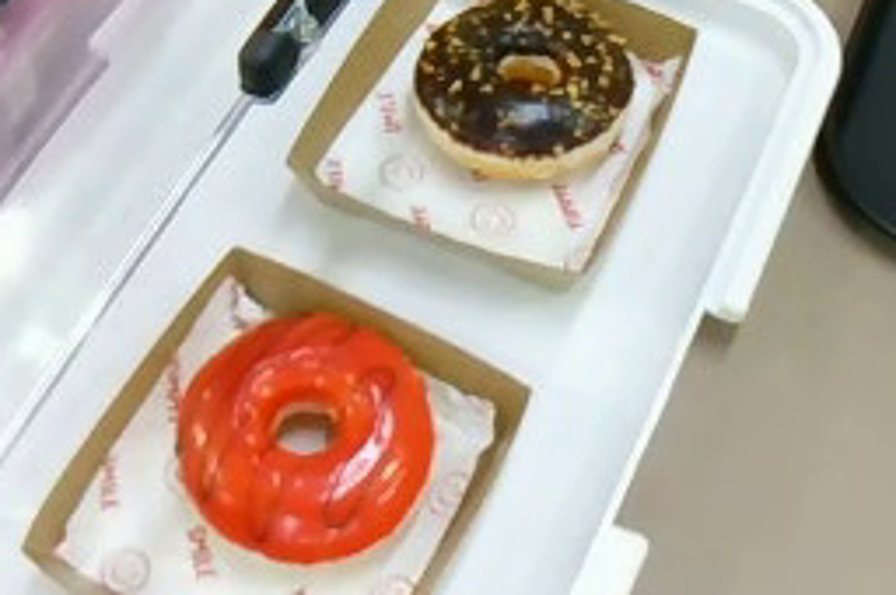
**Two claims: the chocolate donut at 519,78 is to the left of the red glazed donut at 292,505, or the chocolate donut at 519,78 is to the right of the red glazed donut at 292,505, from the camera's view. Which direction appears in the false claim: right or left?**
left

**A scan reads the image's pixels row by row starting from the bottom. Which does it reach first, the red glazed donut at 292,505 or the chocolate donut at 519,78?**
the red glazed donut

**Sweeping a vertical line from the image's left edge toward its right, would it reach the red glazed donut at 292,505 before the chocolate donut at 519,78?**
yes

